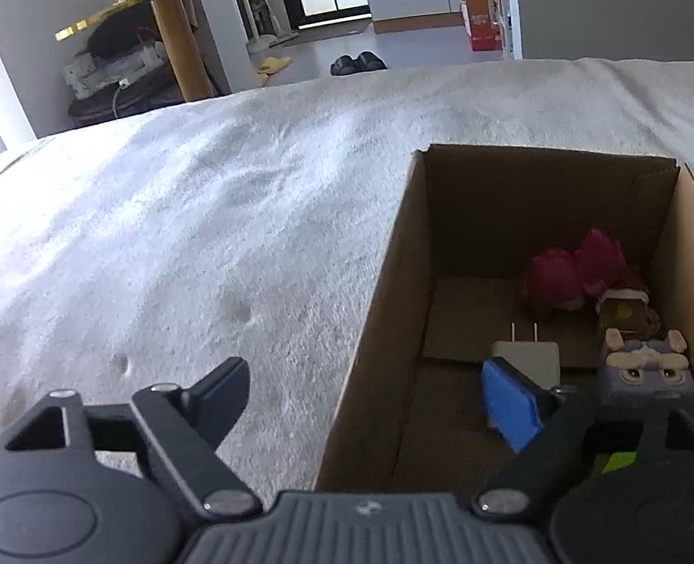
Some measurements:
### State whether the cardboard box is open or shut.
Open

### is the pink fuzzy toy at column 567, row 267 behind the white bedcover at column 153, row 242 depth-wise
no

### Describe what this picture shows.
A black gripper is held over a pale, soft-covered surface beside a cardboard box containing small items such as a white plug adapter and toy-like figures, with a room and footwear on the floor in the background.

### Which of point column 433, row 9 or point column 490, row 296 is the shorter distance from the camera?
point column 490, row 296

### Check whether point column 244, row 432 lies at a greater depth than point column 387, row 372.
yes

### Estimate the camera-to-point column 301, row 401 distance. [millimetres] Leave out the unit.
257

